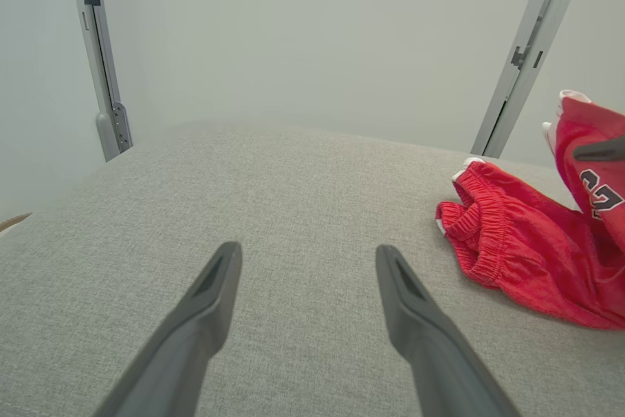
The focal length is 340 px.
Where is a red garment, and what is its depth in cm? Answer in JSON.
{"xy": [587, 265], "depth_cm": 22.8}
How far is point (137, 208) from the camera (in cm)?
31.0
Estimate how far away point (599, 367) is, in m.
0.217
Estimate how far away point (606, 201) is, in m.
0.211
